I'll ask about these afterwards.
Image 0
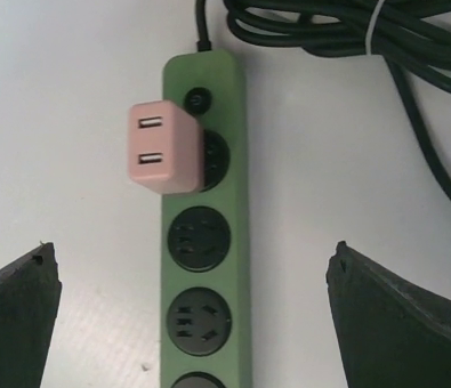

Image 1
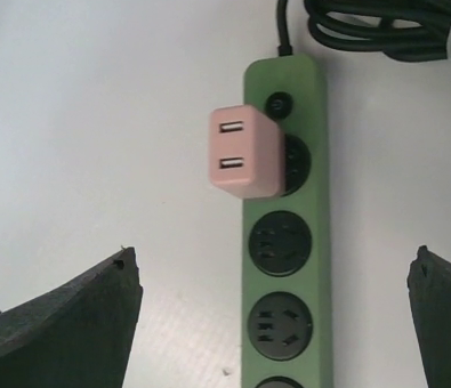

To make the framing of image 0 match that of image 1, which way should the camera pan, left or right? left
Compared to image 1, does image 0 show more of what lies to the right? yes
